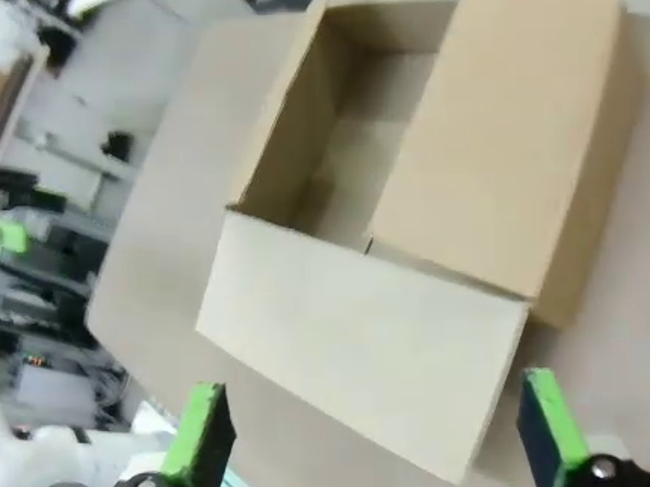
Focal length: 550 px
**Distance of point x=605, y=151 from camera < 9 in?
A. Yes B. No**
B. No

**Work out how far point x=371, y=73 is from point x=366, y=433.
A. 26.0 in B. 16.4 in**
B. 16.4 in

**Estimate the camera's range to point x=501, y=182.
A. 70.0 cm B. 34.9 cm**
B. 34.9 cm

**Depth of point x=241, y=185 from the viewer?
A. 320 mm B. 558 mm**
B. 558 mm

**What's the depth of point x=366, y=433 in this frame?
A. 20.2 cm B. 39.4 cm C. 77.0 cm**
B. 39.4 cm

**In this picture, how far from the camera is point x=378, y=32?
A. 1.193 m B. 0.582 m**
B. 0.582 m

